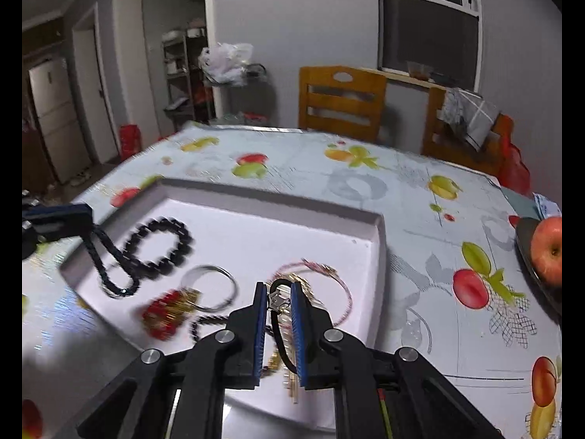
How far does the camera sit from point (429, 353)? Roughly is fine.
Approximately 149 millimeters

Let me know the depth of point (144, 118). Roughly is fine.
Approximately 1918 millimeters

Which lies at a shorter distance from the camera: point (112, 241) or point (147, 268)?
Point (147, 268)

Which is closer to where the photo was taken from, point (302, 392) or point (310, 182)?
Point (302, 392)

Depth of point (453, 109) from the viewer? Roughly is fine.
Approximately 735 millimeters

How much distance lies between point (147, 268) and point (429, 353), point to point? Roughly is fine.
Approximately 262 millimeters

